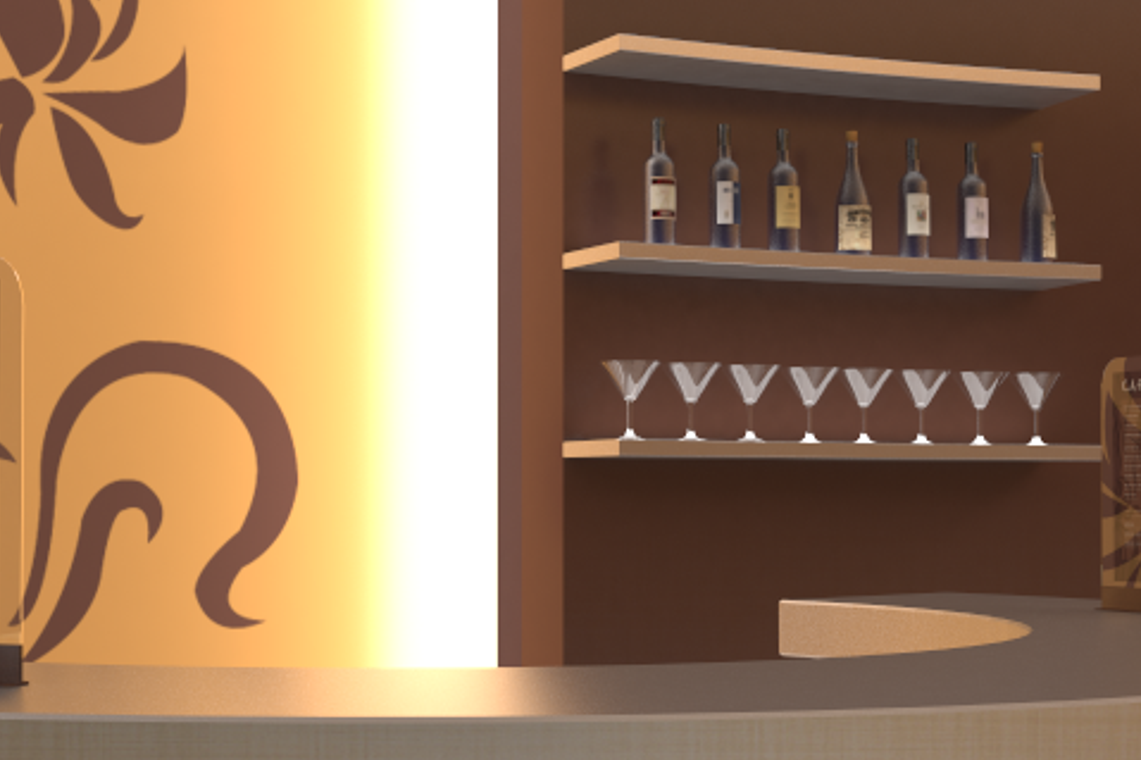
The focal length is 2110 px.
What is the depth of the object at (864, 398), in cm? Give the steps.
Endpoints: (868, 369), (866, 443)
Actual size ≈ 17.2 cm
Size in pixels = √((868 - 866)² + (443 - 369)²) = 74 px
Depth = focal length · actual size / size in pixels = 2110 · 17.2 / 74 = 490.4 cm
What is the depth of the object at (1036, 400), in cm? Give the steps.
Endpoints: (1024, 371), (1041, 444)
Actual size ≈ 17.9 cm
Size in pixels = √((1041 - 1024)² + (444 - 371)²) = 75 px
Depth = focal length · actual size / size in pixels = 2110 · 17.9 / 75 = 503.6 cm
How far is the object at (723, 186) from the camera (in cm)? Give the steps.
Endpoints: (726, 124), (725, 248)
Actual size ≈ 27.9 cm
Size in pixels = √((726 - 725)² + (248 - 124)²) = 124 px
Depth = focal length · actual size / size in pixels = 2110 · 27.9 / 124 = 474.8 cm
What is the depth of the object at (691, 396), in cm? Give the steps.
Endpoints: (694, 364), (692, 440)
Actual size ≈ 16.9 cm
Size in pixels = √((694 - 692)² + (440 - 364)²) = 76 px
Depth = focal length · actual size / size in pixels = 2110 · 16.9 / 76 = 469.2 cm
